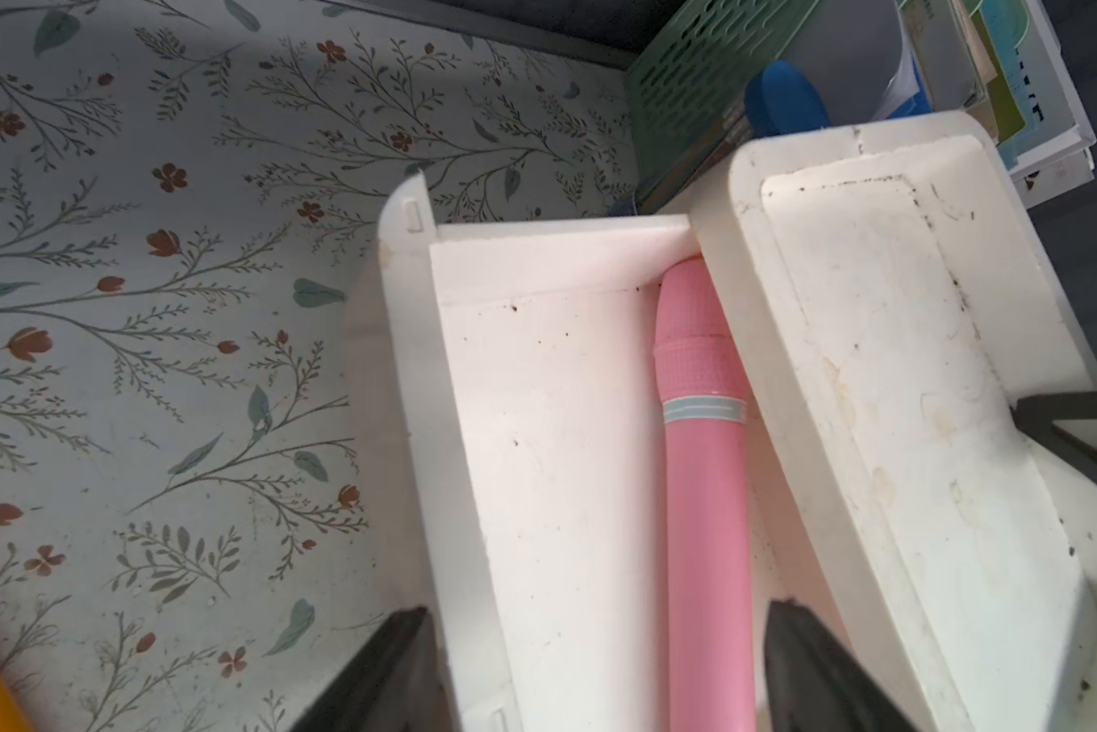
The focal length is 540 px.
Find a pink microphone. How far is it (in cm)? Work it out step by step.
Location: (699, 370)
Opposite edges: (668, 537), (748, 534)
Apparent size = √((748 − 668)² + (537 − 534)²) = 80 px
True size ≈ 3.1 cm
Distance from the camera = focal length × true size ÷ apparent size = 540 × 3.1 ÷ 80 = 20.9 cm
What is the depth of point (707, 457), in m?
0.22
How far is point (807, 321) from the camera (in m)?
0.19
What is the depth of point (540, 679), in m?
0.20
